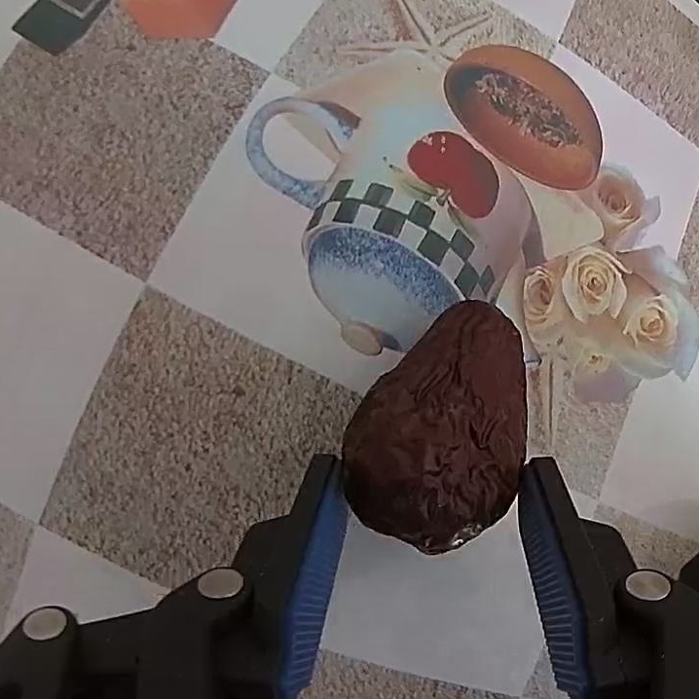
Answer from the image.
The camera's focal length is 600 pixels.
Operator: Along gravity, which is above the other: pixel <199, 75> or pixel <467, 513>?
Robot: pixel <467, 513>
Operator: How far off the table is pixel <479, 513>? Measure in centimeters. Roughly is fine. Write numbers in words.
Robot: three centimetres
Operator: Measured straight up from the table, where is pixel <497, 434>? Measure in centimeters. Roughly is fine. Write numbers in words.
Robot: three centimetres
